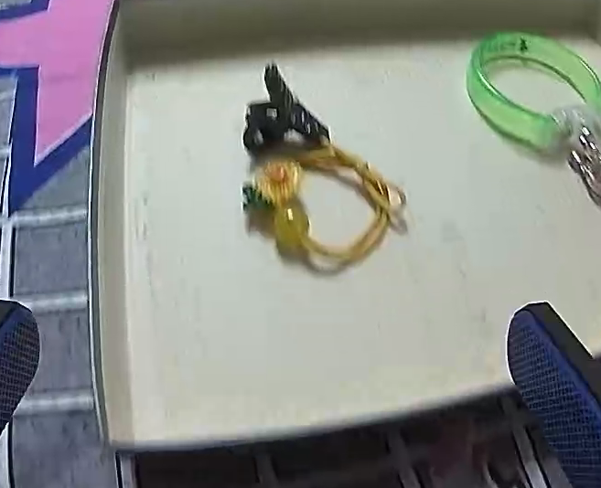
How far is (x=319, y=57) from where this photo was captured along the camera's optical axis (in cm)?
27.2

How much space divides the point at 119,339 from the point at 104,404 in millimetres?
40

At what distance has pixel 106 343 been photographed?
0.535 feet

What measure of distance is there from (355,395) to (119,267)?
0.095 meters

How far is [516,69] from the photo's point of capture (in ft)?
0.909

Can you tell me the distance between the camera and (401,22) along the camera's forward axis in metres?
0.279

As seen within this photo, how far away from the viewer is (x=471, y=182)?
9.21 inches

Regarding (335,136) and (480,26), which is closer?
(335,136)

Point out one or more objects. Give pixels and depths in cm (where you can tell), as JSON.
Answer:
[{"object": "yellow cord bracelet", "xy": [331, 209]}, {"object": "shallow beige tray", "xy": [359, 342], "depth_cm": 19.4}, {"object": "silver heart pendant", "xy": [596, 165], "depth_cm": 23.5}, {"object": "green bangle", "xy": [534, 90]}]

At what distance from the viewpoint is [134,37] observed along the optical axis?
25.5cm

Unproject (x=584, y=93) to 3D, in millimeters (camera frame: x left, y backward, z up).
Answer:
(-151, -265, 74)

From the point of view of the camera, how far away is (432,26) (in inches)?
11.17

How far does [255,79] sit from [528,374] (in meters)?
0.201

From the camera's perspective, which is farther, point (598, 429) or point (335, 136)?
point (335, 136)

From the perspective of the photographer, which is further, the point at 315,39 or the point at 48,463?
the point at 315,39

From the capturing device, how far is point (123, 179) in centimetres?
22.5

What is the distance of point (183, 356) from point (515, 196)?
0.491 ft

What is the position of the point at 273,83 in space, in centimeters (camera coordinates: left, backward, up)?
(1.1, -21.3, 6.2)
